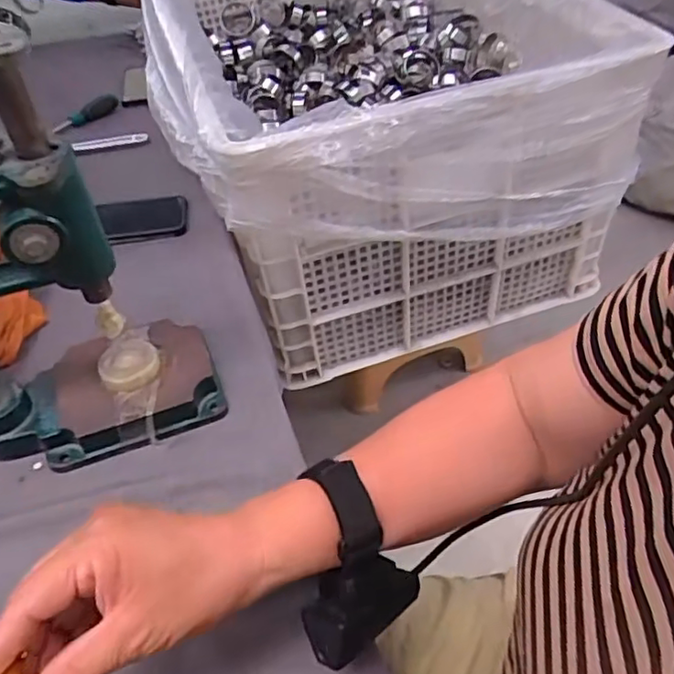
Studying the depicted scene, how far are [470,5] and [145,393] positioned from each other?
1021mm

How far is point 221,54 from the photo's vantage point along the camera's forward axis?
1.169m

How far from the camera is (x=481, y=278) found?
3.053 feet

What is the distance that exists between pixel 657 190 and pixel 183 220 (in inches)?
62.91

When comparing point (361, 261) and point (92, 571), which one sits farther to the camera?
point (361, 261)

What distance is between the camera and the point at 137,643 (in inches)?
11.81

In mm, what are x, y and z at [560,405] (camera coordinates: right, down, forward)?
(138, 42, 379)

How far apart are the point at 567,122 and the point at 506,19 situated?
1.388 feet

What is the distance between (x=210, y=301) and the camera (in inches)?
25.95

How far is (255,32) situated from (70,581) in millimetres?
1157

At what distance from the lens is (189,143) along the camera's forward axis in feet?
2.481

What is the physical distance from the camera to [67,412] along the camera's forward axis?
0.537m

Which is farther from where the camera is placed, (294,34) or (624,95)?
(294,34)

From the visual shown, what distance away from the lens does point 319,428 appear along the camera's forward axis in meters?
1.420

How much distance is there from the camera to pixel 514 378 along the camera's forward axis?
1.323 ft

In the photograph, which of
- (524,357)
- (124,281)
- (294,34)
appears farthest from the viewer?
(294,34)

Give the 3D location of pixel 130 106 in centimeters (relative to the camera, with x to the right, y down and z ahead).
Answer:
(-35.7, -39.8, 105.2)

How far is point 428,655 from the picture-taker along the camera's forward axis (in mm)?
466

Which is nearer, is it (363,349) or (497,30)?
(363,349)

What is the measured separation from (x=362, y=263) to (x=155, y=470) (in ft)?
1.377

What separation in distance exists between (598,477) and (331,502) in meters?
0.142

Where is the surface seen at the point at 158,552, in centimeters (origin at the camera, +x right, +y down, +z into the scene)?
(-8.7, 10.5, 30.5)

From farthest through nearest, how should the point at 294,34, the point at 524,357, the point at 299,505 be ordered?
the point at 294,34
the point at 524,357
the point at 299,505
